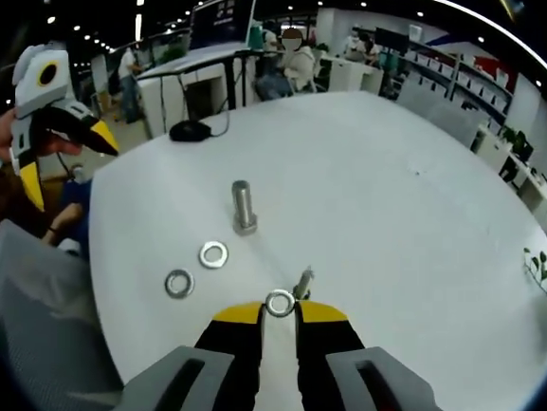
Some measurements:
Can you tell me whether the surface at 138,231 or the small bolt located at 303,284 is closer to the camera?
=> the small bolt located at 303,284
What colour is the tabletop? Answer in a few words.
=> White
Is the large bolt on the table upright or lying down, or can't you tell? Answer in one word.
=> Upright
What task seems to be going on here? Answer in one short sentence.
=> A gripper is handling small metal hardware on a table.
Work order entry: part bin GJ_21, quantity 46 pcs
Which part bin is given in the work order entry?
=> GJ_21
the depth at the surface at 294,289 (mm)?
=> 190 millimeters
